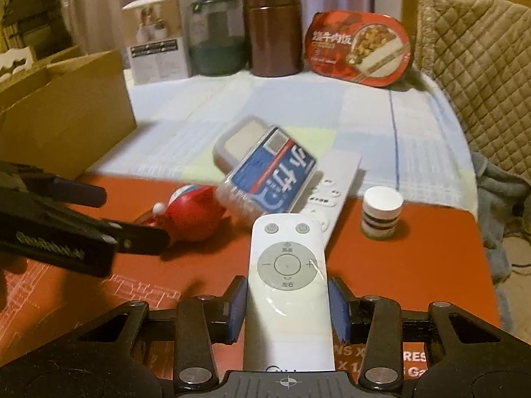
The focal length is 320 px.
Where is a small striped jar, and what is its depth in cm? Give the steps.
Location: (380, 214)
Edges: (373, 239), (386, 186)
Size in pixels = sqrt((386 - 373)^2 + (239 - 186)^2) = 55 px
Actual size: about 4.4 cm
Distance from the camera = focal length * actual size / size in pixels = 320 * 4.4 / 55 = 25.6 cm
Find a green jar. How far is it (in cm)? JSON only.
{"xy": [213, 37], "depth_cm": 54.2}
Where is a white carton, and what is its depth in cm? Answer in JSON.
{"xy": [157, 41], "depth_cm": 54.2}
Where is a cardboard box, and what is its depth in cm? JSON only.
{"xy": [60, 118], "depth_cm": 29.6}
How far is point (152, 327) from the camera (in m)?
0.08
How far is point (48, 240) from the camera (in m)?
0.12
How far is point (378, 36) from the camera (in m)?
0.46
